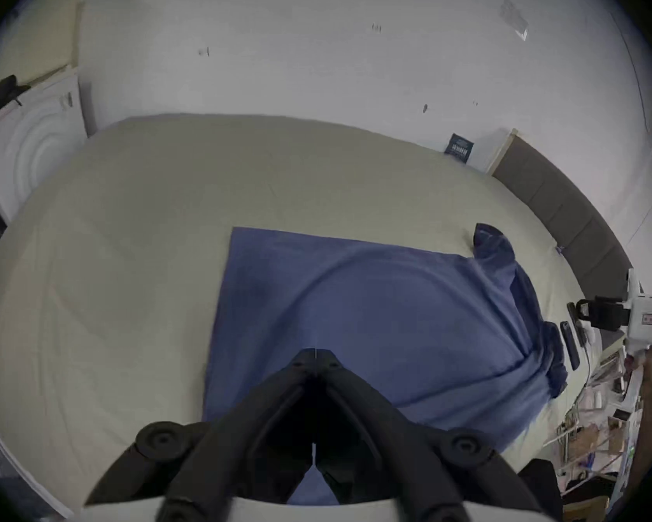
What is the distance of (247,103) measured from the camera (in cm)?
71.7

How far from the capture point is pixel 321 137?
0.60 metres

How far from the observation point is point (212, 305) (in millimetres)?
223

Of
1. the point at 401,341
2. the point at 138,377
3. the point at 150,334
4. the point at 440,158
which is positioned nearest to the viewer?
the point at 138,377

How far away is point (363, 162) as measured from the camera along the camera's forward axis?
54.2cm

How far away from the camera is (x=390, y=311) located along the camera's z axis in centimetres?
27.0

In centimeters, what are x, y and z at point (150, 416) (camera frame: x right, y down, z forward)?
(-17.0, 15.4, 13.3)

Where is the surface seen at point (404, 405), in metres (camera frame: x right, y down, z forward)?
(0.086, 0.156, 0.198)

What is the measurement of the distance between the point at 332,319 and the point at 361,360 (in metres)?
0.06

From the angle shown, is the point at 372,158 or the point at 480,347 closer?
the point at 480,347

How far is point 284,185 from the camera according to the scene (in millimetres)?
389

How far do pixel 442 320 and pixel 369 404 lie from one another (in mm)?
265

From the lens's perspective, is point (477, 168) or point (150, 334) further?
point (477, 168)

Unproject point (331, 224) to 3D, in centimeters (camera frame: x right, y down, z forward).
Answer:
(0.9, -5.9, 35.1)

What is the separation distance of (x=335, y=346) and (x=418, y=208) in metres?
0.37

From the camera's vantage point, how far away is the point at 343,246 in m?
0.32

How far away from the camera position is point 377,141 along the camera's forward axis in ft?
2.32

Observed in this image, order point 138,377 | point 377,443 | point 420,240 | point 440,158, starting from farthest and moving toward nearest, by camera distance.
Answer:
point 440,158 > point 420,240 > point 138,377 > point 377,443

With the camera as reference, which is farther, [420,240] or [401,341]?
[420,240]

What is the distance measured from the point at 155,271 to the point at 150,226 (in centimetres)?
8.7

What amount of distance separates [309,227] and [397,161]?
0.46 meters

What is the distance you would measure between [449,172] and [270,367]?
0.86 metres

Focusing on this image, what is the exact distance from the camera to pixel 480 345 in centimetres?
26.6
